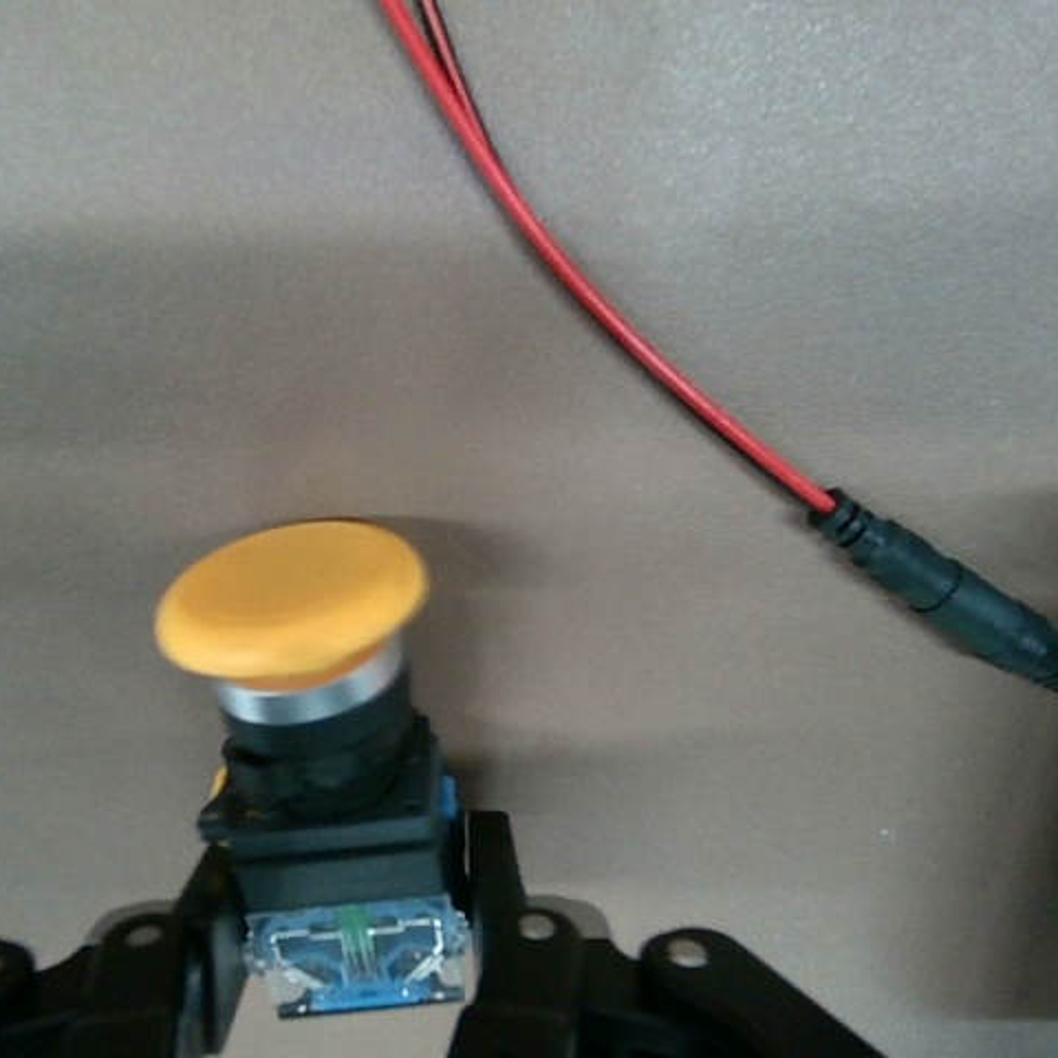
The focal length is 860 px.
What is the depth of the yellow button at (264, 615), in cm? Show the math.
True size ~ 3.9 cm
Opposite edges: (163, 649), (423, 563)
Apparent size = sqrt((423 - 163)**2 + (649 - 563)**2) = 274 px
Distance from the camera = focal length * true size / apparent size = 860 * 3.9 / 274 = 12.2 cm
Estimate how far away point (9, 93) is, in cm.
12.0
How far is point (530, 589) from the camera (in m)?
0.145
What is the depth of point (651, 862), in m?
0.165
